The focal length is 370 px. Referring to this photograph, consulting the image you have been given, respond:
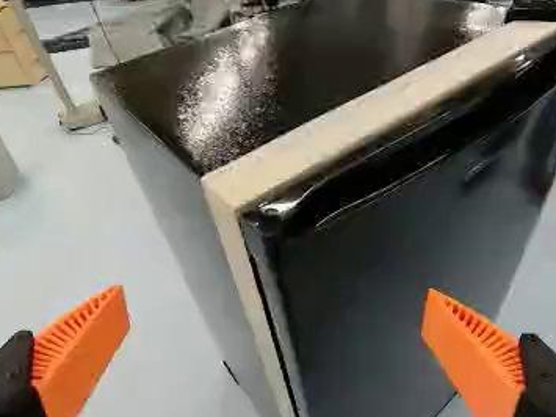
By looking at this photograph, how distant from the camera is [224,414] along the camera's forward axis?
0.91 m

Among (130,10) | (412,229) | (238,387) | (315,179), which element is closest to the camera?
(315,179)

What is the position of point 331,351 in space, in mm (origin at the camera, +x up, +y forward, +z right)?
(-137, 353, 51)

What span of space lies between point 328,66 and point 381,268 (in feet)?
0.74

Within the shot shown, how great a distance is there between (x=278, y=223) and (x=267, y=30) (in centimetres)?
39.9

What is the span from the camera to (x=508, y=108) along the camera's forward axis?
33.7 cm

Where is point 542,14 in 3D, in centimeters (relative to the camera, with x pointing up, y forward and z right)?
(22.0, 42.2, 30.2)

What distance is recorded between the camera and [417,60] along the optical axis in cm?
38.5

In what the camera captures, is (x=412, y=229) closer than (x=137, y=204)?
Yes

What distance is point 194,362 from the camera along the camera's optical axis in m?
1.03

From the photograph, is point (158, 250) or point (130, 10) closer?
point (158, 250)

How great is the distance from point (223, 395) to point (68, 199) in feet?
4.15

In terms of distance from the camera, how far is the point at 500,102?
33.3 cm

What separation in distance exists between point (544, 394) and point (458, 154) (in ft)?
0.76

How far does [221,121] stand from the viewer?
0.35 metres

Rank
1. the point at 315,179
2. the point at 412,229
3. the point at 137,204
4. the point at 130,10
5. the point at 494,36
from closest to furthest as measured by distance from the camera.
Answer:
the point at 315,179, the point at 412,229, the point at 494,36, the point at 137,204, the point at 130,10

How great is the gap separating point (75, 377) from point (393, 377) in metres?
0.46

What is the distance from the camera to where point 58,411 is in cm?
12.1

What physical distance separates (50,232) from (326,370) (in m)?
1.57

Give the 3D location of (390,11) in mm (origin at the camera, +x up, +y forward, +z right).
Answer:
(277, 528, 159)

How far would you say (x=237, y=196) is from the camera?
25.5 centimetres

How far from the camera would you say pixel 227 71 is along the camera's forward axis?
0.44 meters

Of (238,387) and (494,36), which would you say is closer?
(494,36)
